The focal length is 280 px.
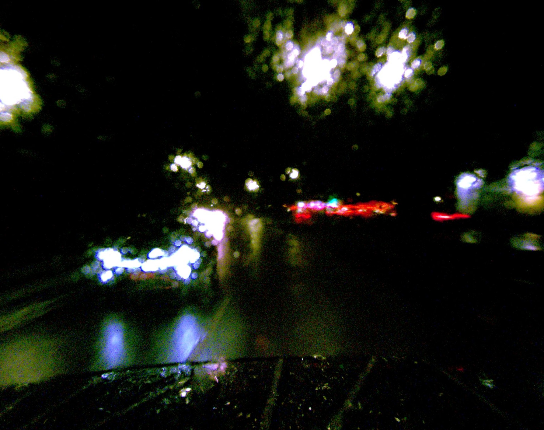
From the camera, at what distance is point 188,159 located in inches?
1270

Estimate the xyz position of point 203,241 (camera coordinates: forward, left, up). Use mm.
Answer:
(6760, 1661, -653)

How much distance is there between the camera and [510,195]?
1248 inches

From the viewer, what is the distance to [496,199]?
1320 inches

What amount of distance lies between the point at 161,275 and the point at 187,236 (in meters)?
2.00

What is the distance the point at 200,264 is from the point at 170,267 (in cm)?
85

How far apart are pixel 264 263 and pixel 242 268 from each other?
2.91ft

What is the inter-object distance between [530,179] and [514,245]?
87.1ft

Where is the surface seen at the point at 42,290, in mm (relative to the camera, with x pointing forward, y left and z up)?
(7275, 5888, -1927)

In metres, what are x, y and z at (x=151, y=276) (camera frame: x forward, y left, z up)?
(5.38, 2.31, -1.18)

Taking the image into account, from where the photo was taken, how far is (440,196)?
22150 millimetres

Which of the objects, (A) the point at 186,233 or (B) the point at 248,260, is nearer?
(A) the point at 186,233

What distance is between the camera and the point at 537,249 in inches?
388

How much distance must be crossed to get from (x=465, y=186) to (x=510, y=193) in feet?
16.4

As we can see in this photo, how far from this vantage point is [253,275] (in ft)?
25.2

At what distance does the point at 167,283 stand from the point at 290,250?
735cm

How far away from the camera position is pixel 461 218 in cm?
1637

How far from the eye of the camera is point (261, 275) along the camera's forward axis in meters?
7.73

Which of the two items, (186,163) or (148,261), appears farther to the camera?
(186,163)

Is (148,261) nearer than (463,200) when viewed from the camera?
Yes

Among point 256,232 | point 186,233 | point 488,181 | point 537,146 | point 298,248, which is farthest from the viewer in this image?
point 488,181

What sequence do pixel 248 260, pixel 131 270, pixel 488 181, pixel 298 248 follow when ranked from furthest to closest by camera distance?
pixel 488 181, pixel 298 248, pixel 248 260, pixel 131 270

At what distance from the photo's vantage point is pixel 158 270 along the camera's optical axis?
17.7ft
